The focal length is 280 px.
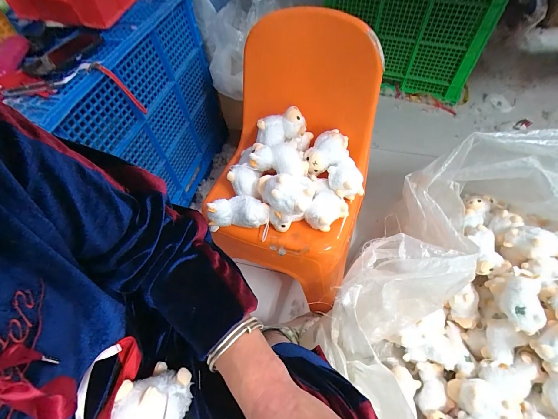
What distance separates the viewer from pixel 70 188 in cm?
23.0

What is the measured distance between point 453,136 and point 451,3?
0.479 metres

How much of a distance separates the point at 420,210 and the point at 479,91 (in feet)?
3.184

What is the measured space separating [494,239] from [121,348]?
0.822 metres

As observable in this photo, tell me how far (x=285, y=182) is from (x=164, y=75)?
503 millimetres

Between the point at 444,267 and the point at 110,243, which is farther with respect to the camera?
the point at 444,267

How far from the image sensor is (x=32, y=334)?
0.199 meters

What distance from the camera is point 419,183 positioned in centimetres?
74.7

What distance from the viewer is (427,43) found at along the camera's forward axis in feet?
3.695

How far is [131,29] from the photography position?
2.103ft

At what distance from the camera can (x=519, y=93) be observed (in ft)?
4.175

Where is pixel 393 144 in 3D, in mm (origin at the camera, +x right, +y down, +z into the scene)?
(529, -302, 1283)

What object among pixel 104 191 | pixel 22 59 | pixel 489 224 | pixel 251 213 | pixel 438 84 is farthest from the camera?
pixel 438 84

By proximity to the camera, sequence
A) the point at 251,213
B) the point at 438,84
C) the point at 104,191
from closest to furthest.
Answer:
the point at 104,191, the point at 251,213, the point at 438,84

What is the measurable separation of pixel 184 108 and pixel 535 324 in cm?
100.6

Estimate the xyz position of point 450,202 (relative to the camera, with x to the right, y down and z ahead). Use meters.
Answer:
(0.446, -0.019, 0.721)

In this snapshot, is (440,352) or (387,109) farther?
(387,109)

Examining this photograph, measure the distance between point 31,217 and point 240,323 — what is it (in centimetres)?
20.0

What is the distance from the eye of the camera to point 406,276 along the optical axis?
21.33 inches

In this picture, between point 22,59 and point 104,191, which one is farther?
point 22,59

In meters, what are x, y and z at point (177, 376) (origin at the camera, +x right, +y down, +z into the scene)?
(-0.114, 0.186, 0.310)

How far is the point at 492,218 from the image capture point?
74.1cm

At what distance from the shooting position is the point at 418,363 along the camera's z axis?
2.199 ft
